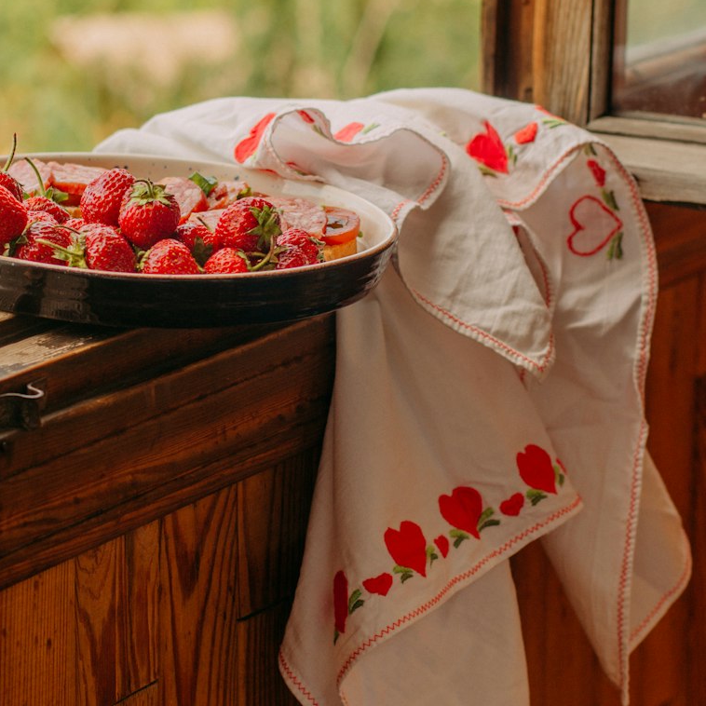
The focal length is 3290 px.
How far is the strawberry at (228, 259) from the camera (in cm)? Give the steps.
Edges: (203, 267), (248, 266)
True size ≈ 2.5 cm
Size in the image = √((248 − 203)² + (267 − 266)²) = 45 px
Depth = focal length × true size / size in the image = 3290 × 2.5 / 45 = 182.8 cm
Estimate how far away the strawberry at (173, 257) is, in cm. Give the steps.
Edges: (139, 267), (200, 267)
True size ≈ 3.3 cm
Size in the image = 200 − 139 = 61 px
Depth = focal length × true size / size in the image = 3290 × 3.3 / 61 = 178.0 cm
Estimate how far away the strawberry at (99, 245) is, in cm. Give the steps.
Edges: (65, 249), (136, 264)
True size ≈ 3.9 cm
Size in the image = √((136 − 65)² + (264 − 249)²) = 73 px
Depth = focal length × true size / size in the image = 3290 × 3.9 / 73 = 175.8 cm
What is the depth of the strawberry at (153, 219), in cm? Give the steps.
Edges: (144, 180), (144, 249)
True size ≈ 3.8 cm
Size in the image = 249 − 180 = 69 px
Depth = focal length × true size / size in the image = 3290 × 3.8 / 69 = 181.2 cm
